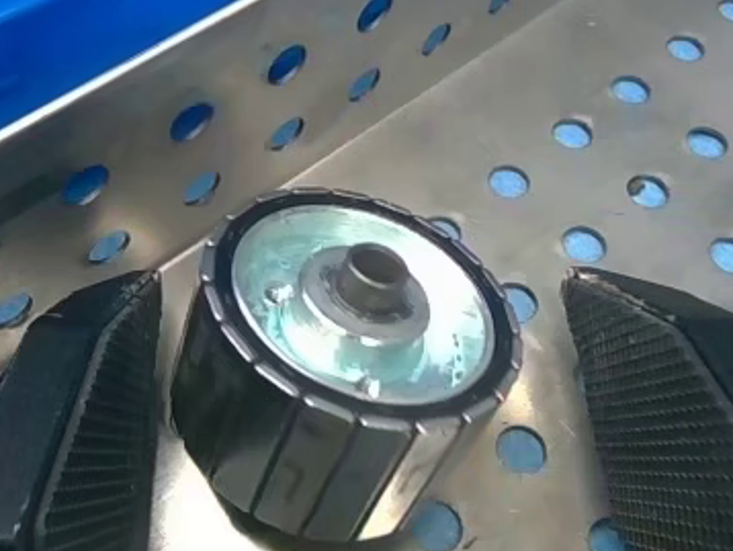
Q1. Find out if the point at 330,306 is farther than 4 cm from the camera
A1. Yep

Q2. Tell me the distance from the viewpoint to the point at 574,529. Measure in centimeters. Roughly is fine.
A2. 11

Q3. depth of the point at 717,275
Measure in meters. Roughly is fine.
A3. 0.13

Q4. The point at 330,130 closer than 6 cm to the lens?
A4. Nope

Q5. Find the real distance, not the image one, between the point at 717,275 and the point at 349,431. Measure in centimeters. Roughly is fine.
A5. 7

